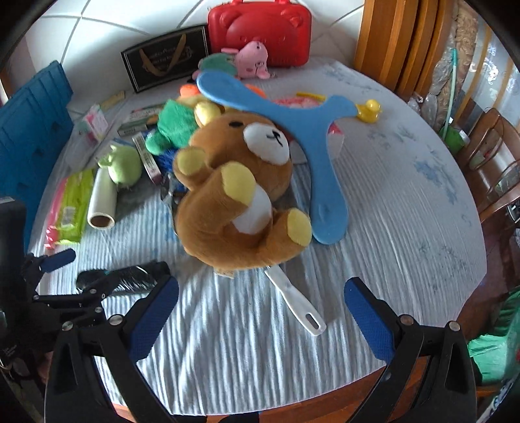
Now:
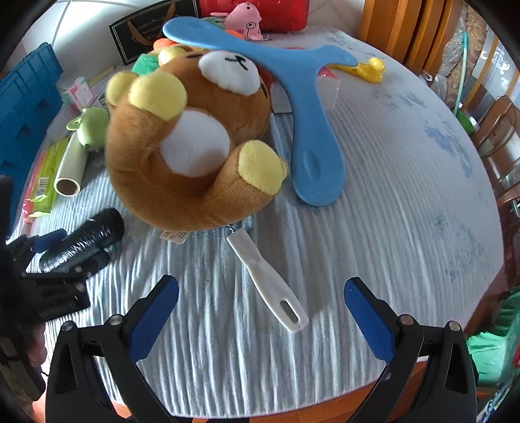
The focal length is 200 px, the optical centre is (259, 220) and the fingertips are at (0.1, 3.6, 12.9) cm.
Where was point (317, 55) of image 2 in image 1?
[327, 111]
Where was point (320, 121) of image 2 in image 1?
[330, 176]
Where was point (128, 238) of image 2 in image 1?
[177, 273]
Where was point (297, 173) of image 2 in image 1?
[314, 221]
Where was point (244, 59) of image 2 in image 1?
[278, 133]
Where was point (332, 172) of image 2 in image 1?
[339, 217]
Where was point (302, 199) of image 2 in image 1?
[318, 240]
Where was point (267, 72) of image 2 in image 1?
[287, 132]
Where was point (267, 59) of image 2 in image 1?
[288, 121]
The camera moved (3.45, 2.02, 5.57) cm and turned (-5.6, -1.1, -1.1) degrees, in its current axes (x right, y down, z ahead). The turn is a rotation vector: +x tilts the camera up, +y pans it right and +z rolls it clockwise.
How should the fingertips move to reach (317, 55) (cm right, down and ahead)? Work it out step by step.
In image 1: (327, 111)
Lens distortion: too large to triangulate
Estimated depth ≈ 17.1 cm
Right of the camera ≈ 6.9 cm
Down from the camera ≈ -19.7 cm
From the fingertips = (right, down, depth) − fingertips = (6.9, -19.7, 17.1) − (0.1, 3.6, 12.9) = (6.8, -23.3, 4.2) cm
If I closed now, would that point be between the fingertips? no
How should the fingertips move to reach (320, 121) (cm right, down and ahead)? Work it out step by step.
In image 1: (330, 176)
Lens distortion: too large to triangulate
Estimated depth ≈ 16.0 cm
Right of the camera ≈ 5.6 cm
Down from the camera ≈ -9.0 cm
From the fingertips = (right, down, depth) − fingertips = (5.6, -9.0, 16.0) − (0.1, 3.6, 12.9) = (5.5, -12.6, 3.1) cm
If I closed now, would that point be between the fingertips? no
